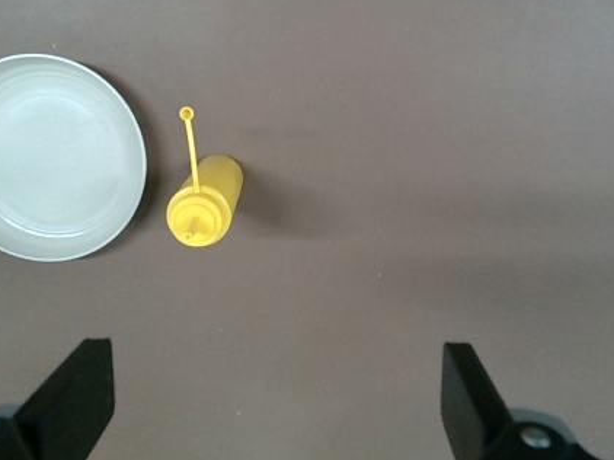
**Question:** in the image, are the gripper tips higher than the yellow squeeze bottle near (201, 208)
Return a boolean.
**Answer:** False

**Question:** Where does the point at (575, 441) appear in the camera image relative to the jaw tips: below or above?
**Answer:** Below

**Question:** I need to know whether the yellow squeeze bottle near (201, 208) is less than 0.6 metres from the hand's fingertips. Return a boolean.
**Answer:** True

